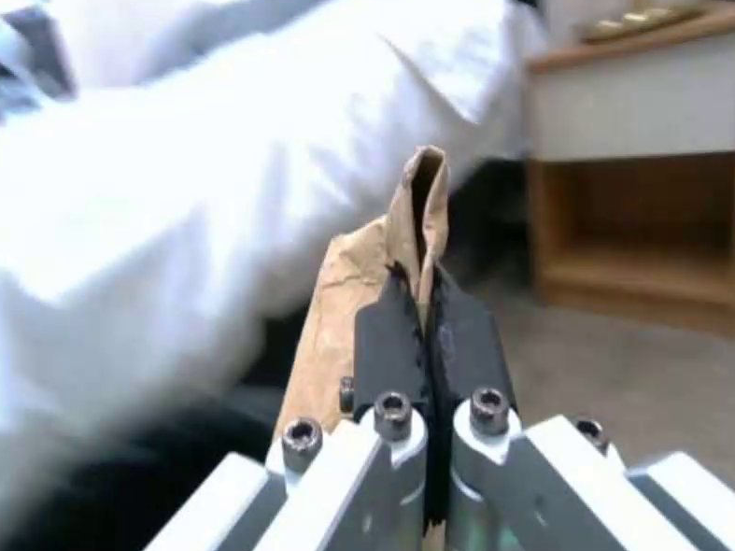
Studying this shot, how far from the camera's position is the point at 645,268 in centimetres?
98.4

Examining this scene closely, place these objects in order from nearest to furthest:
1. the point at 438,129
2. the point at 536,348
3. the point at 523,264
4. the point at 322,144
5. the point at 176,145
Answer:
the point at 176,145
the point at 322,144
the point at 438,129
the point at 536,348
the point at 523,264

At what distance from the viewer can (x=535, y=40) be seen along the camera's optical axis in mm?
1123

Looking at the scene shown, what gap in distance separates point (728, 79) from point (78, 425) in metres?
0.982

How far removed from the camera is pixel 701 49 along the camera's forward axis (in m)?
0.749

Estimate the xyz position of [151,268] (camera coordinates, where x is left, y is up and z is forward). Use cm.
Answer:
(21.5, 0.5, 45.4)

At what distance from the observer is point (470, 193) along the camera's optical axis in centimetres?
100.4

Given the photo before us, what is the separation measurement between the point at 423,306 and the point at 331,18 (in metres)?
0.670

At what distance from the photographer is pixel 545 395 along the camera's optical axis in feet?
2.797

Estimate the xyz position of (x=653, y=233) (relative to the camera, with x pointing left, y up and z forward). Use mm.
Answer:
(-697, 78, 1098)

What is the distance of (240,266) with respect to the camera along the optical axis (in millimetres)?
517

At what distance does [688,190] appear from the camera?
3.518ft

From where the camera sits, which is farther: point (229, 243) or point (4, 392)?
point (229, 243)

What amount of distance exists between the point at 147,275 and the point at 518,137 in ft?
2.688

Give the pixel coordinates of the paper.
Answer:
(345,284)

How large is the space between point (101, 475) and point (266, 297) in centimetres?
23.2

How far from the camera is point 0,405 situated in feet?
1.210

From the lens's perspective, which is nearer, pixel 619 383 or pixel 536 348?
pixel 619 383
